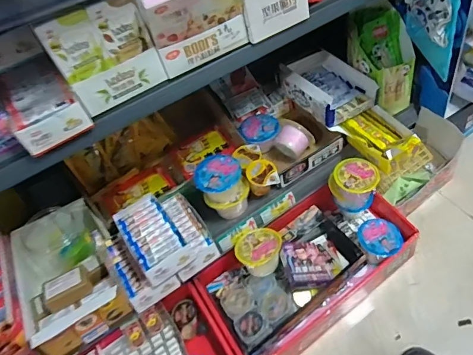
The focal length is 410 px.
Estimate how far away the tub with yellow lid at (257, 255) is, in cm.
84.6
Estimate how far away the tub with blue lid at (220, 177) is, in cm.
84.1
